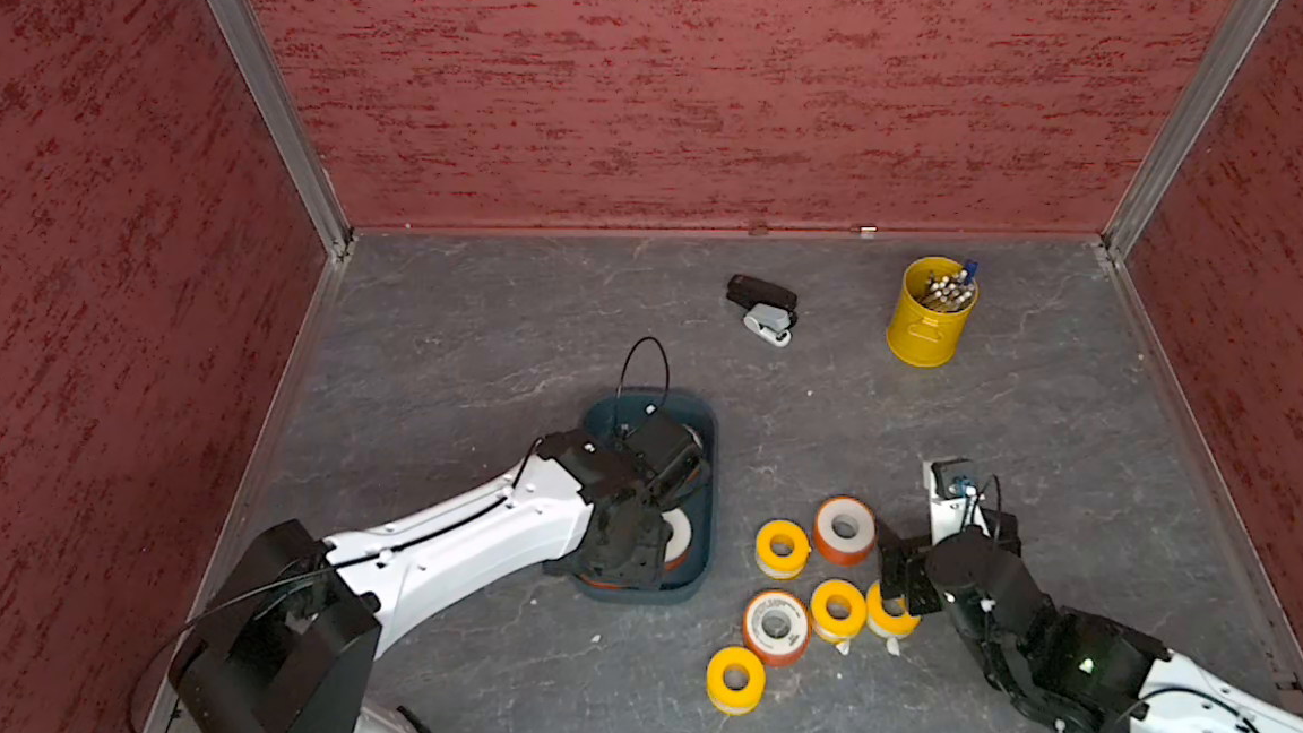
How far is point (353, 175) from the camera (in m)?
1.180
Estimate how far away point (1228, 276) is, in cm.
103.0
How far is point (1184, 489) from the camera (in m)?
0.981
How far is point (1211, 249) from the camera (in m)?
1.061
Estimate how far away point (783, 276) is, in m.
1.190
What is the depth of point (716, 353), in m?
1.097
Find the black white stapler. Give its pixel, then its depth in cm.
(769, 315), 110.2 cm
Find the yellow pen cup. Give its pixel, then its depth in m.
(938, 295), 0.942 m
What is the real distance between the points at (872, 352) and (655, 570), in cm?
48.1
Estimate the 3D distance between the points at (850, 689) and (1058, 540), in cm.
30.3
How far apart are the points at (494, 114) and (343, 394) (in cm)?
41.7
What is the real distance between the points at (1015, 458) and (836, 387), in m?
0.233
